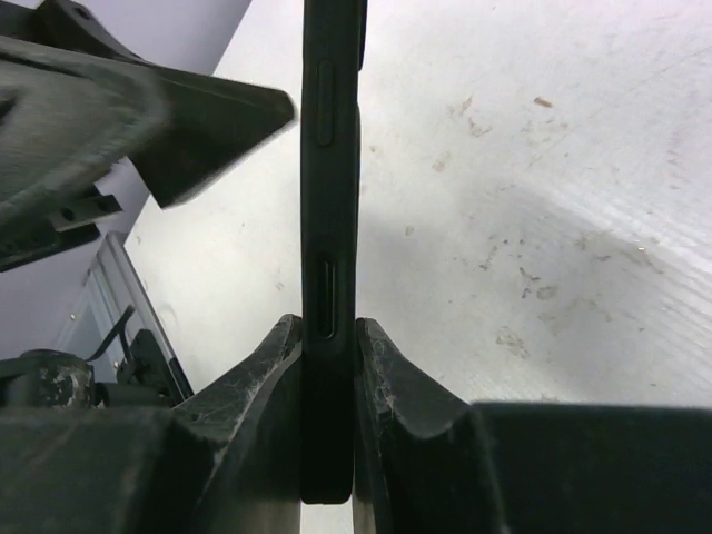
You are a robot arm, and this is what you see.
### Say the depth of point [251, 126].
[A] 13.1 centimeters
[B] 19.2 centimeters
B

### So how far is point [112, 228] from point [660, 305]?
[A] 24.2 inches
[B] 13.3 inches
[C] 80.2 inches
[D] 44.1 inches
A

